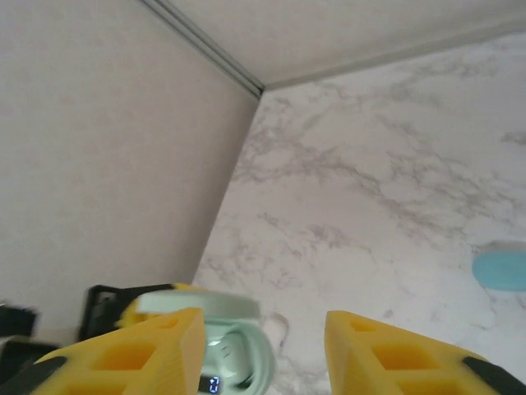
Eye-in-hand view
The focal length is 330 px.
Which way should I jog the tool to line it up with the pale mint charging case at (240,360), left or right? left
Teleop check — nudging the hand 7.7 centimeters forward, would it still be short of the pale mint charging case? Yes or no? no
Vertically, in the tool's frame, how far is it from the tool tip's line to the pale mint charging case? 5.7 centimeters down
